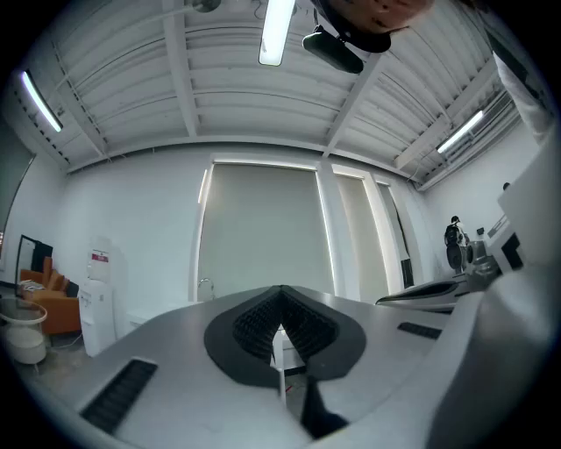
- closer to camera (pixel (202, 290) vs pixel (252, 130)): pixel (202, 290)
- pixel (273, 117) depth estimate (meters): 1.38
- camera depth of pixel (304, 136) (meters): 1.64
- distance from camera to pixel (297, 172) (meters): 1.82
